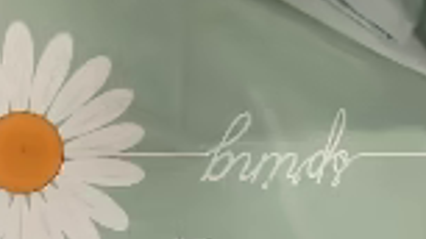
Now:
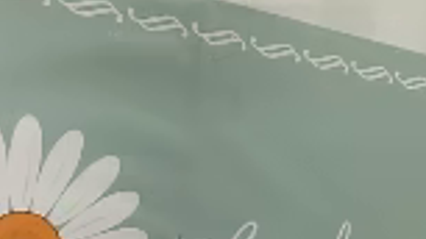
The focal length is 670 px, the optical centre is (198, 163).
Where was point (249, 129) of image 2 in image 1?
[236, 23]
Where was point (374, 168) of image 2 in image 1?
[368, 55]
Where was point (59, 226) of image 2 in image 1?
[58, 124]
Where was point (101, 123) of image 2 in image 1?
[89, 25]
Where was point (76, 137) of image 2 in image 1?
[67, 40]
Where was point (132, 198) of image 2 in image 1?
[126, 95]
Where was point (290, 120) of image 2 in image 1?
[278, 12]
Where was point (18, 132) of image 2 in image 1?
[9, 38]
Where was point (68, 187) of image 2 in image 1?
[62, 87]
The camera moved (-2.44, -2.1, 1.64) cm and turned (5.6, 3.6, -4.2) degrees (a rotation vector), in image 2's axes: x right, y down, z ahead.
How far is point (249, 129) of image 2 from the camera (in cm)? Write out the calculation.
In image 1: (236, 23)
Lens distortion: small
Without the rotation = (236, 23) rotated by (-5.6, -3.6, 4.2) degrees = (201, 92)
Shift in x = 201 − 249 = -48 px
Pixels from centre = 201 − 198 = 3 px
Depth = (focal length × move right − pixels from centre × move ahead) ÷ shift = (670 × (-2.44) − 3 × 1.64) ÷ (-48) = (-1634.8 − 4.92) ÷ (-48) = -1639.72 ÷ (-48) = 34.2 cm
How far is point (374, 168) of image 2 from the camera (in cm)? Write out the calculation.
In image 1: (368, 55)
Lens distortion: small
Without the rotation = (368, 55) rotated by (-5.6, -3.6, 4.2) degrees = (327, 133)
Shift in x = 327 − 374 = -47 px
Pixels from centre = 327 − 198 = 129 px
Depth = (focal length × move right − pixels from centre × move ahead) ÷ shift = (670 × (-2.44) − 129 × 1.64) ÷ (-47) = (-1634.8 − 211.56) ÷ (-47) = -1846.36 ÷ (-47) = 39.3 cm
